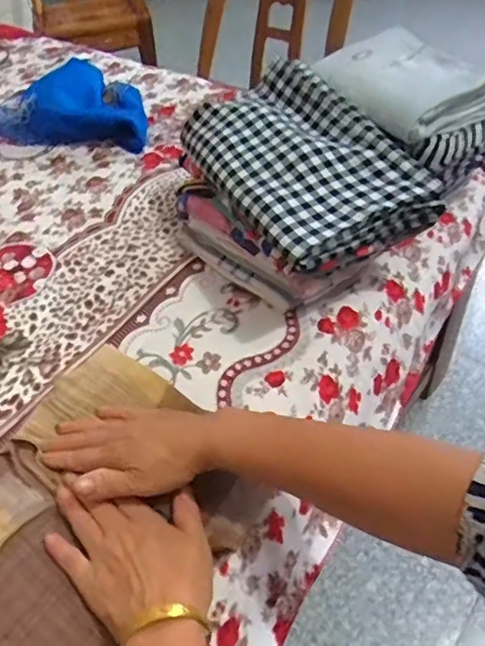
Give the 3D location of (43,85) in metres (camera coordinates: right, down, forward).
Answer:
(-0.327, -0.392, 0.912)

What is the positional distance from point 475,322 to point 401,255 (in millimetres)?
623

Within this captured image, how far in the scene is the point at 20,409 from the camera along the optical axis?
1.747 ft

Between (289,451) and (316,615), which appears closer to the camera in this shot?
(289,451)

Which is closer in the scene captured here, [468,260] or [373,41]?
[373,41]

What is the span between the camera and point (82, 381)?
0.513m

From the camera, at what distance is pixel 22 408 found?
532 millimetres

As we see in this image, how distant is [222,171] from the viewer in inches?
22.48

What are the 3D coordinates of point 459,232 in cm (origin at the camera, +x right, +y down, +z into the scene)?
(26.0, -10.9, 67.4)

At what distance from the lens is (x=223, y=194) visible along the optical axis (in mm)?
582

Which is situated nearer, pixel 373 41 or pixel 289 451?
pixel 289 451

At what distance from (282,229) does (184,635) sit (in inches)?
12.67

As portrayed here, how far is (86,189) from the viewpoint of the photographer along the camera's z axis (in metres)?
0.768

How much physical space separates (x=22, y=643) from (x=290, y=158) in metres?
0.458

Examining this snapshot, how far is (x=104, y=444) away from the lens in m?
0.465

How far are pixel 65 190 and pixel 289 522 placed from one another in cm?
53.7

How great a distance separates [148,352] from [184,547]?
20.6cm

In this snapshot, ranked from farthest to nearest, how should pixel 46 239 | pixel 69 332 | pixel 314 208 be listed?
pixel 46 239 > pixel 69 332 > pixel 314 208

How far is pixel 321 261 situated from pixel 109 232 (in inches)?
12.39

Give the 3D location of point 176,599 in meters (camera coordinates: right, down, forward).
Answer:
(-0.044, 0.182, 0.378)

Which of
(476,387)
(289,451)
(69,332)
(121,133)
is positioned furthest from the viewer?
(476,387)

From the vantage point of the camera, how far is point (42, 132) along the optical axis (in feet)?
2.806

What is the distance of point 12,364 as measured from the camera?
1.868 feet
